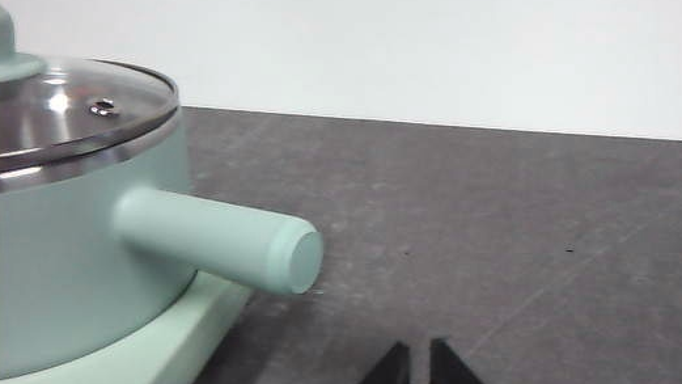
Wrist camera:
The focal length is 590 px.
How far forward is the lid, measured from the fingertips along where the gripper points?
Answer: 14.1 cm more.
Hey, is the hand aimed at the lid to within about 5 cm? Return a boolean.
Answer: False
